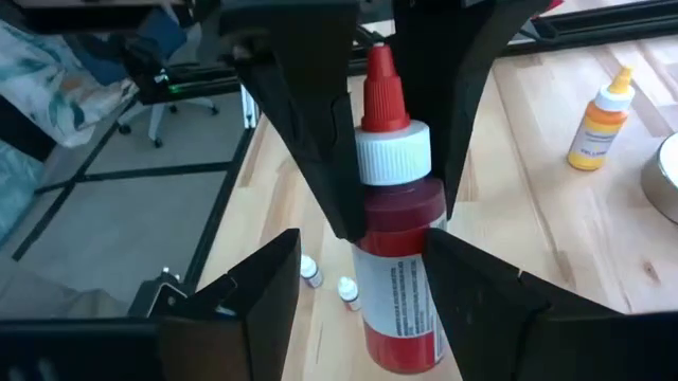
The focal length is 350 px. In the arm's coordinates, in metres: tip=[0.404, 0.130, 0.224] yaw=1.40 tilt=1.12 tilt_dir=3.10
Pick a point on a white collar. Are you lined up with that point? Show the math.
White collar: pixel (394, 157)
Where the gripper would land if lowered straight down: (374, 257)
Error right in the picture ≈ 0.012 m
Error up in the picture ≈ 0.017 m
Picture right, in the arm's axes = (cos(yaw), sin(yaw)) = (cos(1.40), sin(1.40)) = (0.170, 0.985)
Picture up, in the arm's axes = (-sin(yaw), cos(yaw)) = (-0.985, 0.170)
Move = error right × picture right + error up × picture up = 0.012 × (0.170, 0.985) + 0.017 × (-0.985, 0.170) = (-0.015, 0.015) m
New position = tip + move = (0.404, 0.130) + (-0.015, 0.015) = (0.389, 0.145) m
Distance to move = √((-0.015)² + 0.015²) = 0.021 m
Lined up (within 0.02 m)? 0.021 ≥ 0.02, so no
